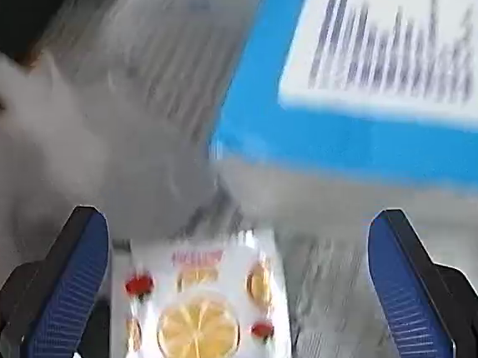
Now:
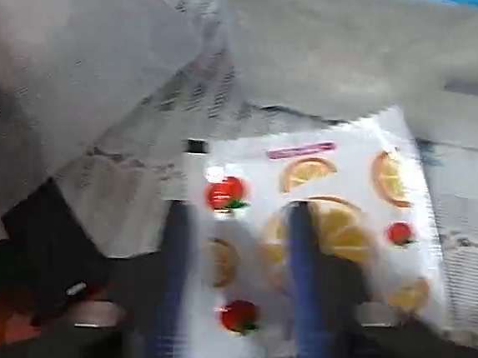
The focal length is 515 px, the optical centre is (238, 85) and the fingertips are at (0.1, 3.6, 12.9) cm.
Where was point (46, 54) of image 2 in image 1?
[86, 193]
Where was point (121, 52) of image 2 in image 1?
[152, 190]
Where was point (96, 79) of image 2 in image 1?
[132, 215]
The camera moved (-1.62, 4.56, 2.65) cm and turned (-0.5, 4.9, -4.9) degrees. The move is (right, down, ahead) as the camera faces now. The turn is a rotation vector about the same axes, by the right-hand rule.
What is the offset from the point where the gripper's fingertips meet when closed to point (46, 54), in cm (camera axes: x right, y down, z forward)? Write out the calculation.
Same point in image 1: (86, 193)
Lens distortion: large, but it mostly cancels out here
With the camera's turn undone = (86, 193) rotated by (0.5, -4.9, 4.9) degrees = (28, 176)
Shift in y = 176 − 54 = 122 px
Pixels from centre = 176 − 85 = 91 px
Depth = (focal length × move down − pixels from centre × move ahead) ÷ shift = (515 × 4.56 − 91 × 2.65) ÷ 122 = (2348.4 − 241.15) ÷ 122 = 2107.25 ÷ 122 = 17.3 cm
Right of the camera ≈ -6.8 cm
Down from the camera ≈ -1.1 cm
From the fingertips = (right, down, depth) − fingertips = (-6.8, -1.1, 17.3) − (0.1, 3.6, 12.9) = (-6.9, -4.7, 4.4) cm
Would the fingertips close on that exact spot? no
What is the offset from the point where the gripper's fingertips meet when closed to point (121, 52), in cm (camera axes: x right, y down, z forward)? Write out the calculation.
Same point in image 1: (152, 190)
Lens distortion: small
With the camera's turn undone = (152, 190) rotated by (0.5, -4.9, 4.9) degrees = (98, 178)
Shift in y = 178 − 52 = 126 px
Pixels from centre = 178 − 85 = 93 px
Depth = (focal length × move down − pixels from centre × move ahead) ÷ shift = (515 × 4.56 − 93 × 2.65) ÷ 126 = (2348.4 − 246.45) ÷ 126 = 2101.95 ÷ 126 = 16.7 cm
Right of the camera = (x − centre x) × depth ÷ focal length = (121 − 238) × 16.7 ÷ 515 = -3.8 cm
Down from the camera = (y − centre y) × depth ÷ focal length = (52 − 85) × 16.7 ÷ 515 = -1.1 cm
From the fingertips = (right, down, depth) − fingertips = (-3.8, -1.1, 16.7) − (0.1, 3.6, 12.9) = (-3.9, -4.7, 3.8) cm
Would the fingertips close on that exact spot? no
